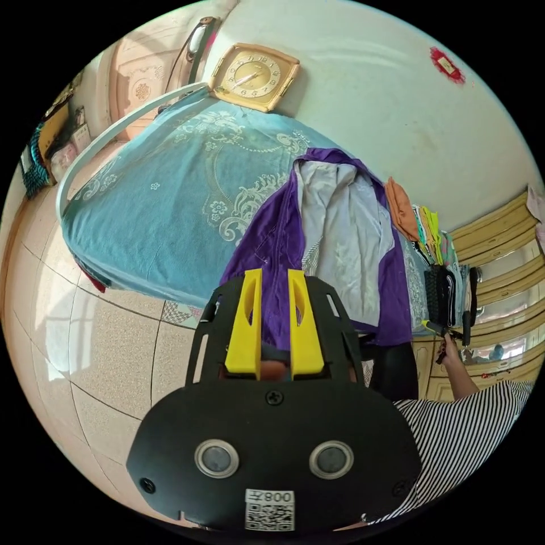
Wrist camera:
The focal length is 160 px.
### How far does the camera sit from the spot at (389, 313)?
Maybe 51.0 cm.

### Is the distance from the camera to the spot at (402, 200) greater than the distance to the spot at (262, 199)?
Yes

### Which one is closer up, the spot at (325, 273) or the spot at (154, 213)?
The spot at (154, 213) is the nearer one.

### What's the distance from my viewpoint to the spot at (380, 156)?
Roughly 75.8 cm from the viewpoint.

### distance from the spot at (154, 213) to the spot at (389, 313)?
Estimated: 80.2 cm.

